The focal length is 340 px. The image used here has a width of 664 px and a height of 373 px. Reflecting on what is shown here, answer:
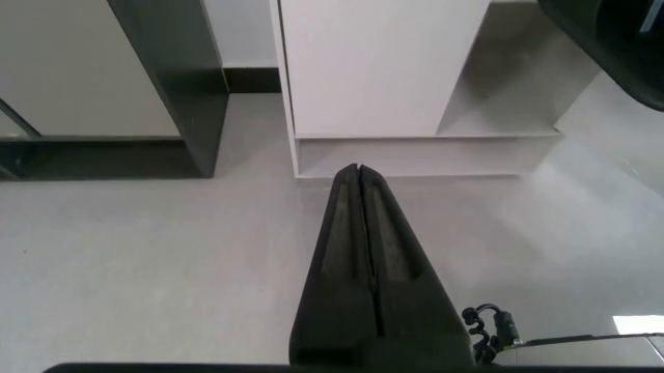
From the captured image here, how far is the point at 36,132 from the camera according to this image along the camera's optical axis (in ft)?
1.710

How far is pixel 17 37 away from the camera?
1.269 ft

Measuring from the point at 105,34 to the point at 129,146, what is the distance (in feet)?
0.971

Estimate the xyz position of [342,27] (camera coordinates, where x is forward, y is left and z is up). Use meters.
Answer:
(0.382, -0.014, 0.187)

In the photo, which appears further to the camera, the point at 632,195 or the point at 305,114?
the point at 632,195

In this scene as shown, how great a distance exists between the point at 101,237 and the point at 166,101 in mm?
294

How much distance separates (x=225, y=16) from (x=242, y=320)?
539 mm

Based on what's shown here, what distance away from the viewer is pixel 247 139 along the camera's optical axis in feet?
2.295

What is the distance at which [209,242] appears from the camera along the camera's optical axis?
1.931 ft

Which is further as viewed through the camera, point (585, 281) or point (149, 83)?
point (585, 281)

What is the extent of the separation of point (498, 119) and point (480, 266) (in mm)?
248

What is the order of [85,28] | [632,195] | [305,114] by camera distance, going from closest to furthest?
[85,28]
[305,114]
[632,195]

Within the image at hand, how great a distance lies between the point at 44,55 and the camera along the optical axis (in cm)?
40.5

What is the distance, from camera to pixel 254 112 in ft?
2.412

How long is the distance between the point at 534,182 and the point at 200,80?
2.143 feet

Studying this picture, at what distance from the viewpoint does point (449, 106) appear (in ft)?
1.876

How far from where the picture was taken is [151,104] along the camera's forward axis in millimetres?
474

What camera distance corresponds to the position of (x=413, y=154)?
2.144 feet

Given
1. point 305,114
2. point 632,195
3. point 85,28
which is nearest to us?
point 85,28

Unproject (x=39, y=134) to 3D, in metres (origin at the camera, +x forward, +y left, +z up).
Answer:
(0.525, 0.450, 0.093)

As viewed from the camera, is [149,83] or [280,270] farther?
[280,270]

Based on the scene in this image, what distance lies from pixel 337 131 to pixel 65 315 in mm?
510

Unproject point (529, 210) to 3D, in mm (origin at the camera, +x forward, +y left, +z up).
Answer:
(631, -370, -32)
